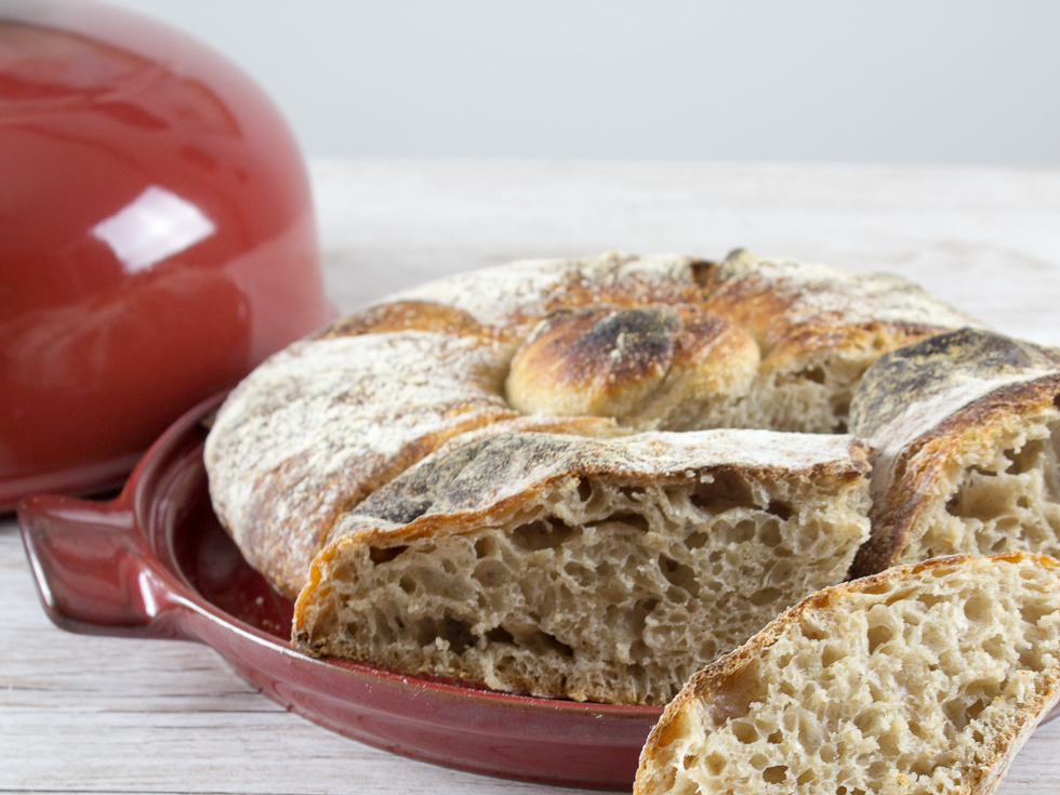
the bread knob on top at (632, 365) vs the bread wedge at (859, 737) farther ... the bread knob on top
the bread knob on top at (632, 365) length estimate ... 0.071 m
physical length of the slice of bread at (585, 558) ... 0.144 m
